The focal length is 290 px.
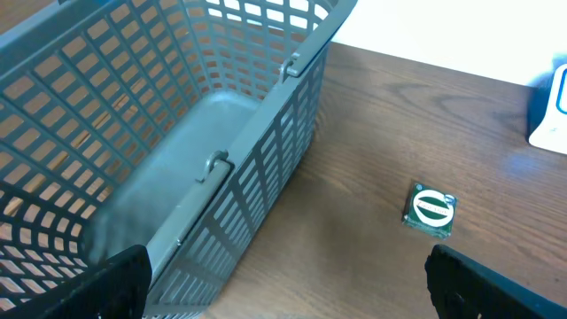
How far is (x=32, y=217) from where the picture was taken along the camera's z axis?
0.354m

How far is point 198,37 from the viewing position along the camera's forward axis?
1.488 ft

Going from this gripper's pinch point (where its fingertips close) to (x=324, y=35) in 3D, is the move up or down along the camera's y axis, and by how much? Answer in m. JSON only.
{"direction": "up", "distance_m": 0.137}

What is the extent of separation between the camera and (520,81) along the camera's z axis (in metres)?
0.555

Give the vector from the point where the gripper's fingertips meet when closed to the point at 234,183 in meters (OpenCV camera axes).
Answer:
(-0.040, -0.015, 0.132)

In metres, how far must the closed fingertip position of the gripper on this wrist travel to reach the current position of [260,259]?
0.348

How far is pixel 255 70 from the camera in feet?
1.543

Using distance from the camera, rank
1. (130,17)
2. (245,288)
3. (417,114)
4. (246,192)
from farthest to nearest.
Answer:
1. (417,114)
2. (245,288)
3. (130,17)
4. (246,192)

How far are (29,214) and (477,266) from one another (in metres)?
0.463

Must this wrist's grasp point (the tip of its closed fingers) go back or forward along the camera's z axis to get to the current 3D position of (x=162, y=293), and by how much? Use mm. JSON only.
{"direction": "forward", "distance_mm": 109}

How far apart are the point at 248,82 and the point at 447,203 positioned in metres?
0.375

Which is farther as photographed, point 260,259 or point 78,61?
point 260,259

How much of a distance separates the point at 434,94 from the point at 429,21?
13.7 cm

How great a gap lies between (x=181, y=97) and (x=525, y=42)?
61.2cm

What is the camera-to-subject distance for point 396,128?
0.527 meters

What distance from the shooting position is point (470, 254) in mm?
404

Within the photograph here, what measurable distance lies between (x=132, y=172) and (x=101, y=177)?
56mm

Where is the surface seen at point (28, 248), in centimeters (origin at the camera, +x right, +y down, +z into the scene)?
(-29.4, 10.1, 32.5)

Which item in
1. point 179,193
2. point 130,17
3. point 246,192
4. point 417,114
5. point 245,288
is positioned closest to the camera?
point 246,192

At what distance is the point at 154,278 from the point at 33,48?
269 millimetres

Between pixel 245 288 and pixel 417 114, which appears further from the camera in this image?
pixel 417 114

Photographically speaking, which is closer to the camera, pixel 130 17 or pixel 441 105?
pixel 130 17

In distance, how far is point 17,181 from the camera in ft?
1.064

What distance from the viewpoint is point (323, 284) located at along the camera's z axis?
39.8 cm

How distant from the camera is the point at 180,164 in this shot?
0.491 meters

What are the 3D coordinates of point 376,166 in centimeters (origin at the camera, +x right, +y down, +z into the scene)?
(15.4, 1.0, 48.9)

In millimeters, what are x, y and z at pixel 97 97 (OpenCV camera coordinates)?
(-240, -79, 362)
